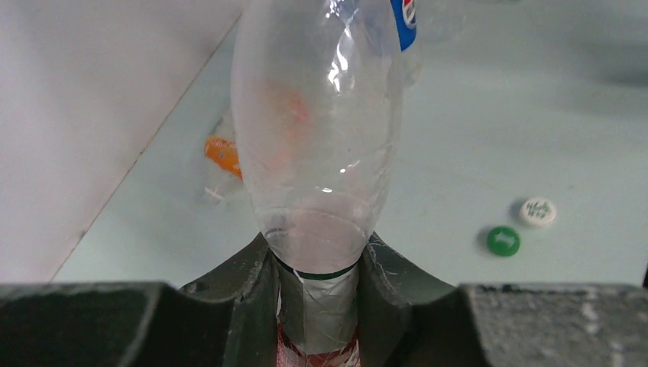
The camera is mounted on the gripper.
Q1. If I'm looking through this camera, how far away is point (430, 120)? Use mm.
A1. 421 millimeters.

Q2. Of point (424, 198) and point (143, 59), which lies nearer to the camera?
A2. Point (424, 198).

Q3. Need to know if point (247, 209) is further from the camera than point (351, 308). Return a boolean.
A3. True

